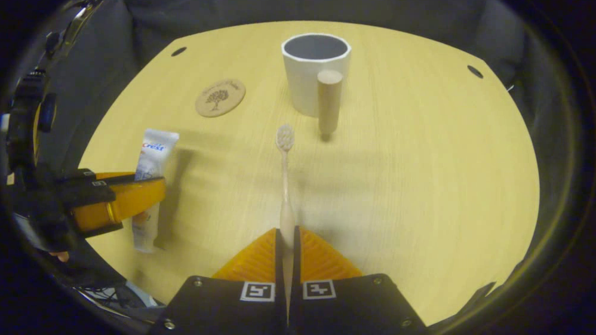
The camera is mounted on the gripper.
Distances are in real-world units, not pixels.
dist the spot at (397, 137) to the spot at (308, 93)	0.128 m
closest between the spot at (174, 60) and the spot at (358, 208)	the spot at (358, 208)
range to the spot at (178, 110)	0.276 m
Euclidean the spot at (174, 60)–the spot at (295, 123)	0.447 m
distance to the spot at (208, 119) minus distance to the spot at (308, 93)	0.053 m
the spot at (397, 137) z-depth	0.219 m
